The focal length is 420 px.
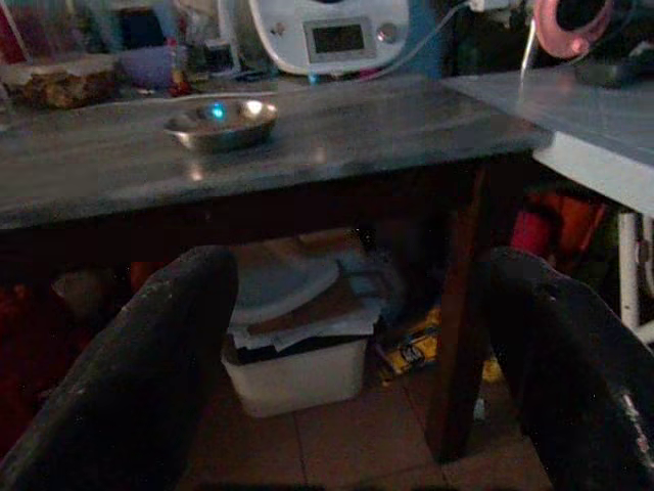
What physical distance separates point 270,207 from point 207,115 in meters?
0.18

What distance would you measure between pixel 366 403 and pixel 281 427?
19.7 cm

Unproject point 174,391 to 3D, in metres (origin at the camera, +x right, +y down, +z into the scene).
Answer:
(-0.025, 0.023, 0.065)

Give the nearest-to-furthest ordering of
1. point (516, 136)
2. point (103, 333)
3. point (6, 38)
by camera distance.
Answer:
1. point (103, 333)
2. point (516, 136)
3. point (6, 38)

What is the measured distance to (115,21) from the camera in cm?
79.9

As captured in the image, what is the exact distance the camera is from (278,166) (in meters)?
0.40

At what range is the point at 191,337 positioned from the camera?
0.233 ft

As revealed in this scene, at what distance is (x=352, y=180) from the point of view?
40.8cm

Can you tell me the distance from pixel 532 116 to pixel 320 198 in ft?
0.95

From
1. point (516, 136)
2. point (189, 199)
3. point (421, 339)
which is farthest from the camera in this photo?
point (421, 339)

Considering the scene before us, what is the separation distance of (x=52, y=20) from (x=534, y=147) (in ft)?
2.56

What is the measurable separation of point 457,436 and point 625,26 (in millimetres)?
810

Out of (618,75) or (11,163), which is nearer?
(11,163)

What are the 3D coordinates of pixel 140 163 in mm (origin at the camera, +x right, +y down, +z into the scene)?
(-199, -87, 430)

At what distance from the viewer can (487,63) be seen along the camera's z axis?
2.797ft

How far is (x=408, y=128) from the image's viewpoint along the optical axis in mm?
475

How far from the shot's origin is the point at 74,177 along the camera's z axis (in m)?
0.41

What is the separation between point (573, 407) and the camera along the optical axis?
0.06 meters

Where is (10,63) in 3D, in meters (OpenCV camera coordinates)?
(-0.523, -0.299, 0.673)

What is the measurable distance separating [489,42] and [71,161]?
0.78m

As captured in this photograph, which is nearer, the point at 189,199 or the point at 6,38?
the point at 189,199

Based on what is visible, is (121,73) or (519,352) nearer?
(519,352)

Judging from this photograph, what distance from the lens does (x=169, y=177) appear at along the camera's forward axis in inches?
15.54
